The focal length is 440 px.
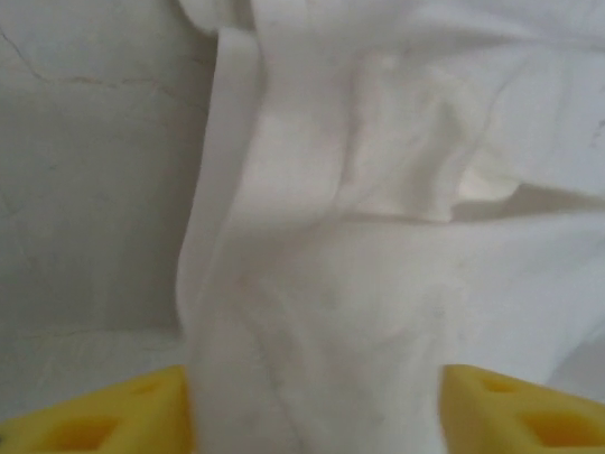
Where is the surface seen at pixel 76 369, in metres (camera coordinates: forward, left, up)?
(0.133, 0.068, -0.043)

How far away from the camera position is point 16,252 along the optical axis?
0.425ft

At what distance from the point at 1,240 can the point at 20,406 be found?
0.155 feet

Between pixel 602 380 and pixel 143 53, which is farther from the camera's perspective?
pixel 602 380

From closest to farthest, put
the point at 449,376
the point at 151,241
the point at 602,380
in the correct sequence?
1. the point at 449,376
2. the point at 151,241
3. the point at 602,380

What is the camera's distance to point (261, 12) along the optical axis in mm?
163

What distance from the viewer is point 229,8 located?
173mm

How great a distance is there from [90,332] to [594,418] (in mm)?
131

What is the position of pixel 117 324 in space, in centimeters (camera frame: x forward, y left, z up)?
(14.0, 5.8, -3.1)

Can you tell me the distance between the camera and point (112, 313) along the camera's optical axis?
0.140 metres

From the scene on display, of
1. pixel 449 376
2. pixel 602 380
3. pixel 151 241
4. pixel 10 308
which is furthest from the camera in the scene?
pixel 602 380

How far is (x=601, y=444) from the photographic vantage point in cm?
6.3

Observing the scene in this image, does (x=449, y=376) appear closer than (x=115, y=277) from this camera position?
Yes

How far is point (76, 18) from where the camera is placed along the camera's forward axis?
0.146 metres

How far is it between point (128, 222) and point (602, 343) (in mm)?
297

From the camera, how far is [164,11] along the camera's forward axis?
161 mm

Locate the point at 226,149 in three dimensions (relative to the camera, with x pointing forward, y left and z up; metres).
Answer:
(0.156, 0.027, 0.027)

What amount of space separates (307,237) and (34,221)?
0.277ft

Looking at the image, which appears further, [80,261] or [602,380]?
[602,380]

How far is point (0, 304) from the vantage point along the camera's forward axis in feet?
0.414

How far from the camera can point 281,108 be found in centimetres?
15.5

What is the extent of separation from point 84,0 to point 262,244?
10.2cm

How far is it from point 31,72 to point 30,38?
0.011 meters
